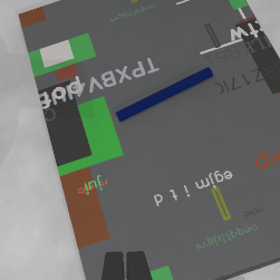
### By what amount is the point at <92, 39> deeper than the point at <83, 187>?
5.4cm

### The book @ <193, 151> — depth?
30.5cm

### i need the depth for the point at <138, 173>
30.2cm

### From where this photo was taken, how far away is the point at <70, 239>?
29.9cm

### Estimate how far the point at <70, 239> lies from the point at <138, 173> in the physical scene.
5.7cm

### How far away does the point at <260, 176> sit from the point where this was shot?
29.2cm

### From the viewpoint of this shot, is the point at <78, 113> under 80cm away? (Y/N)
Y

### I need to know: is the point at <67, 104> over 20cm from the camera? (Y/N)
Y

